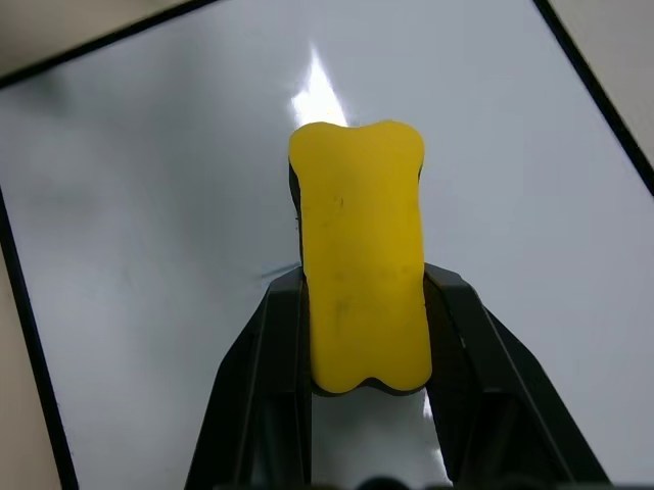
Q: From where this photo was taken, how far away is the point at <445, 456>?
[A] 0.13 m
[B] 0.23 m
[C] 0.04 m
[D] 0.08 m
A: D
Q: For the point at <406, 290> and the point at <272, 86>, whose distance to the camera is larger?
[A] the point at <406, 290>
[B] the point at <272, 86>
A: B
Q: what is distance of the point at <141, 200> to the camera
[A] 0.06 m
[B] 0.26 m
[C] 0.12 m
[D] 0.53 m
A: C
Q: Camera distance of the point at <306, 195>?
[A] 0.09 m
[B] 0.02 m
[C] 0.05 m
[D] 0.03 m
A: A
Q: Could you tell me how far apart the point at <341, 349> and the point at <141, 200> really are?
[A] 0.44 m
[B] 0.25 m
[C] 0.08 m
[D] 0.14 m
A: C
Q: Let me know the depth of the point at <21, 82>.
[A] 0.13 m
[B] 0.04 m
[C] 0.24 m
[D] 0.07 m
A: A
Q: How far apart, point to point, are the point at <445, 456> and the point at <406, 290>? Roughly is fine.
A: 0.03 m
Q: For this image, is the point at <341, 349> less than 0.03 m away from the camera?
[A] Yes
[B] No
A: B
